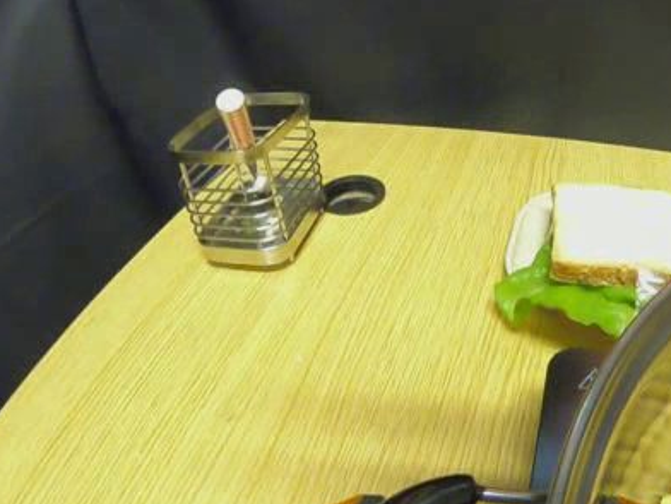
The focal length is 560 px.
Seen from the camera, the spot at (639, 338) lies at a depth of 127 mm.
The direct distance between the spot at (627, 372) and the spot at (656, 366) works out to 19 mm.
As the crow flies, the spot at (663, 501) to the spot at (639, 338) is 73 mm.
The spot at (656, 366) appears at a camera distance of 132 mm.
In camera coordinates, the spot at (663, 501) has a depth of 138 mm.
